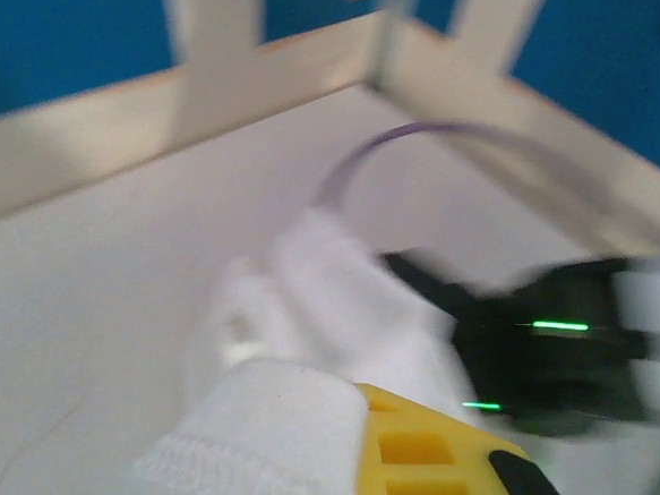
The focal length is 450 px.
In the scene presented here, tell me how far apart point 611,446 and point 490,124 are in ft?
1.65

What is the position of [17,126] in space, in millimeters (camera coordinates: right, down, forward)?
(-352, -136, 502)

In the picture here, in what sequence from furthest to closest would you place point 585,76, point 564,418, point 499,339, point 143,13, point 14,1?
point 585,76
point 143,13
point 14,1
point 499,339
point 564,418

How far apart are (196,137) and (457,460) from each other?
27.15 inches

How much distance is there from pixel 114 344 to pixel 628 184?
0.70m

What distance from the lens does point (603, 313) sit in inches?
8.19

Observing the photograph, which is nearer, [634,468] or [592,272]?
[592,272]

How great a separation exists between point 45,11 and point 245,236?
12.44 inches

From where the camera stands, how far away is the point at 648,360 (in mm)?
188

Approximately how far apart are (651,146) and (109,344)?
708 millimetres

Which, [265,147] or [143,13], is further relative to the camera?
[265,147]

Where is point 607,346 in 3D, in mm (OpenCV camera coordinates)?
(125, 45, 197)

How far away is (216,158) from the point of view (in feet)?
2.20

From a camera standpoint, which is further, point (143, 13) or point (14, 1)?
point (143, 13)

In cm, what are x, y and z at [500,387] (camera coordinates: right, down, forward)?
(8.9, 7.3, 23.0)

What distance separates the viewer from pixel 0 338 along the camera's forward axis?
465 mm

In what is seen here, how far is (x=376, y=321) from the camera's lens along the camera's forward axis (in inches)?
9.89

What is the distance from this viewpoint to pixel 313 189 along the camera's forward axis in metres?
0.65

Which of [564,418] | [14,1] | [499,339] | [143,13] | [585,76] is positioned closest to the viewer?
[564,418]

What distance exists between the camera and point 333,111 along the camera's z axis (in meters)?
0.78

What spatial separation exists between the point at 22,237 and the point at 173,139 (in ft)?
0.77

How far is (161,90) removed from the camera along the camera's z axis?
1.944 feet

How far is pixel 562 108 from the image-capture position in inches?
25.14
